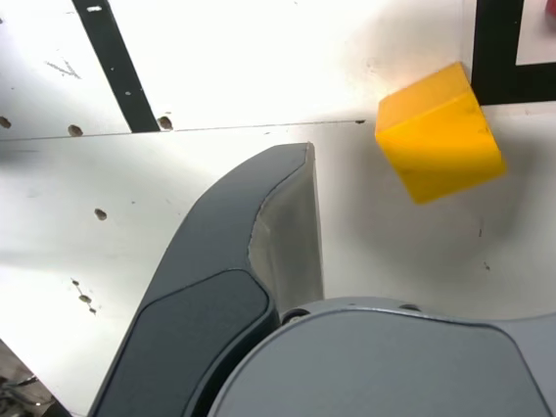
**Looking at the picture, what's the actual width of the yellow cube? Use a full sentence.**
The real width of the yellow cube is roughly 1.5 inches.

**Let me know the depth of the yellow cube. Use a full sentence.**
The yellow cube has a depth from the camera of 5.8 inches.

